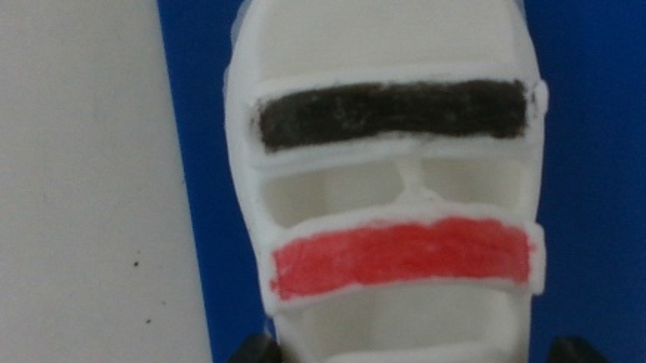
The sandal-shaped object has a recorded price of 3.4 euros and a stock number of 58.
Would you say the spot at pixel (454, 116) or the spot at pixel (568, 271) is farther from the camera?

the spot at pixel (568, 271)

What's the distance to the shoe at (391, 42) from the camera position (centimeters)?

10.4 cm

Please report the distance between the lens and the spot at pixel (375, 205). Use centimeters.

10.1 cm

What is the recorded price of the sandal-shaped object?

Its recorded price is 3.4 euros.

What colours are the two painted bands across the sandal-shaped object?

One band is black and the other is red.

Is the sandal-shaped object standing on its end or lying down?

It is lying down on the surface.

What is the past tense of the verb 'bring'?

The past tense of 'bring' is 'brought'.

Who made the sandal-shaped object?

I can't tell who made it from the photo.

